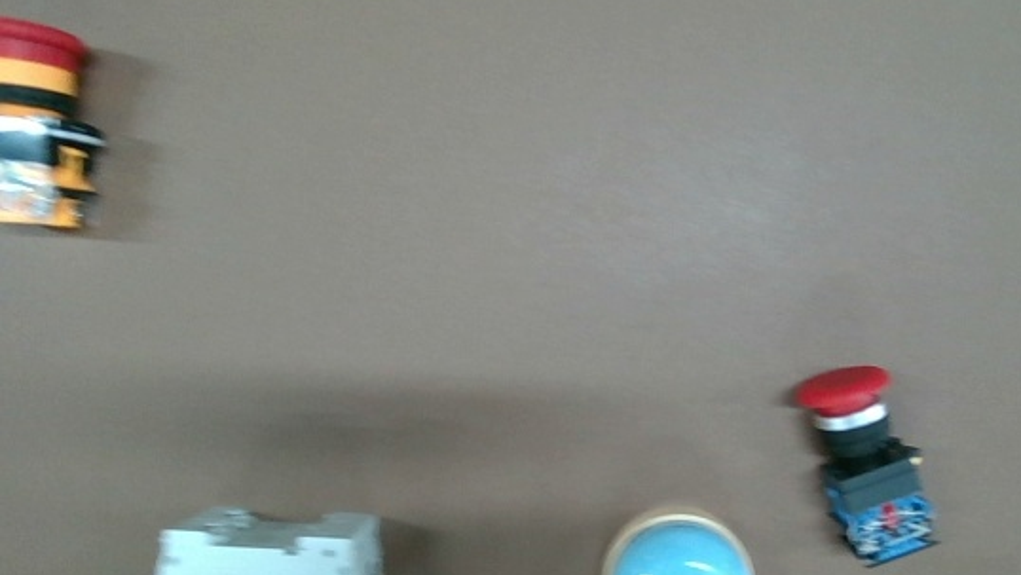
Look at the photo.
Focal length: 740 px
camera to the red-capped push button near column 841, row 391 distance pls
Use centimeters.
Roughly 29.5 cm.

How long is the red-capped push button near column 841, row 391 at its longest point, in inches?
Roughly 1.4 in.

